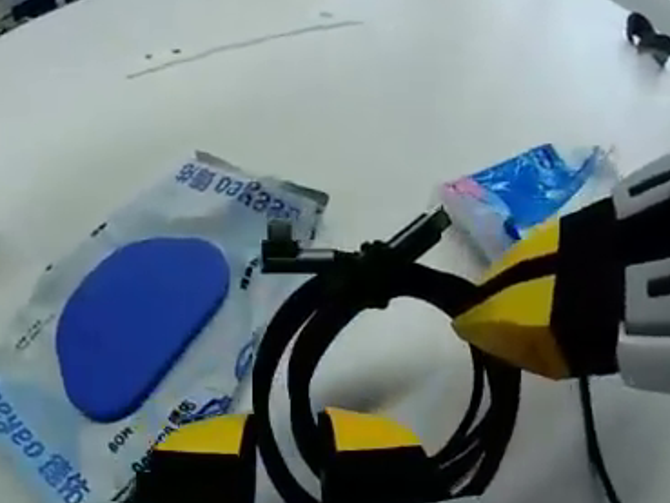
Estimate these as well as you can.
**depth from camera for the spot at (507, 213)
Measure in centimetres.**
approx. 18.5 centimetres

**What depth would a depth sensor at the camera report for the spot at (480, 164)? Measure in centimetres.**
approx. 27.2 centimetres

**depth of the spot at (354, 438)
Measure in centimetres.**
approx. 8.8 centimetres

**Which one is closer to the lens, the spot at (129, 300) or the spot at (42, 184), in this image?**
the spot at (129, 300)

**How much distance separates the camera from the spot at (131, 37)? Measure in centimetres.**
approx. 41.2 centimetres

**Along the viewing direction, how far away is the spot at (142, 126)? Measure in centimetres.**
approx. 28.4 centimetres

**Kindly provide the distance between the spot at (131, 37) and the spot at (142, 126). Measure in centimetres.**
approx. 25.2 centimetres

